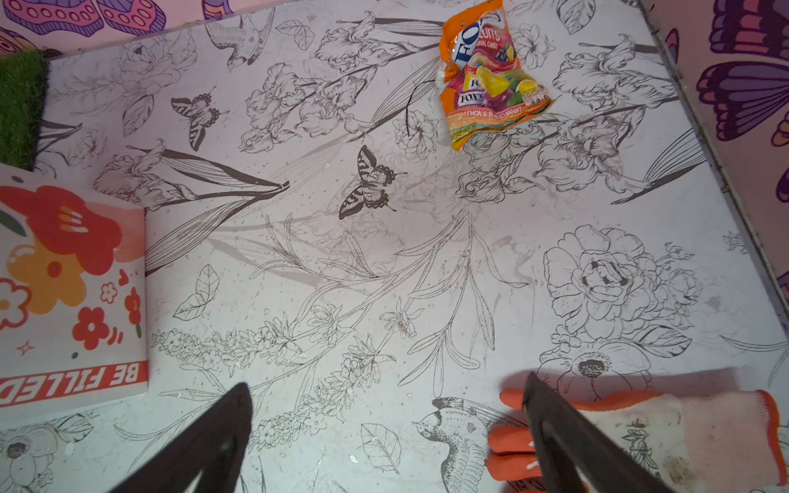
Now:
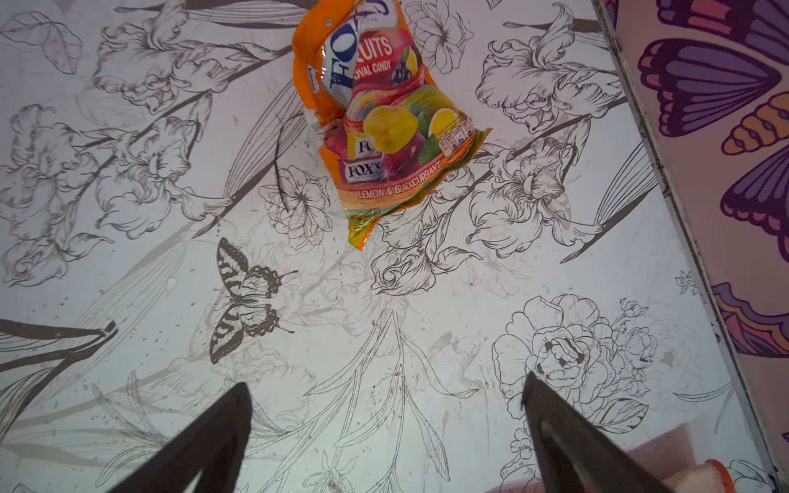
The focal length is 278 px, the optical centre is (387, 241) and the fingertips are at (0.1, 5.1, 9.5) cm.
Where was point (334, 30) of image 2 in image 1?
[465, 27]
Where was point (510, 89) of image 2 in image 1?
[579, 82]
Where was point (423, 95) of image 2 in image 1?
[515, 72]
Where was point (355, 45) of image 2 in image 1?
[478, 32]
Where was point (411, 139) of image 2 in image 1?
[504, 92]
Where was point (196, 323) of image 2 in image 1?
[335, 192]
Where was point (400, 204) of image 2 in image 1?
[490, 125]
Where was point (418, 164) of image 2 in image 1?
[506, 106]
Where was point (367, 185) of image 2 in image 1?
[471, 107]
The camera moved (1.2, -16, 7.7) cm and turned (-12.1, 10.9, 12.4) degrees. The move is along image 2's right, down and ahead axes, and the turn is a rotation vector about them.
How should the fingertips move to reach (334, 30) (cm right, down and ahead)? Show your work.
Match in image 1: (465, 27)
Lens distortion: small, but non-square pixels can throw off triangulation
Depth by eye: about 18.4 cm
Right of the camera: about -3.5 cm
Down from the camera: about -13.1 cm
Offset = (right, down, depth) - fingertips = (-3.5, -13.1, 18.4) - (0.1, 5.1, 9.5) = (-3.6, -18.2, 8.9) cm
Between the fingers? no
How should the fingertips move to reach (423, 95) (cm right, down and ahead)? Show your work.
Match in image 1: (515, 72)
Lens distortion: small, but non-square pixels can throw off triangulation
Depth by eye: about 20.8 cm
Right of the camera: about 2.7 cm
Down from the camera: about -10.2 cm
Offset = (right, down, depth) - fingertips = (2.7, -10.2, 20.8) - (0.1, 5.1, 9.5) = (2.6, -15.3, 11.3) cm
Between the fingers? no
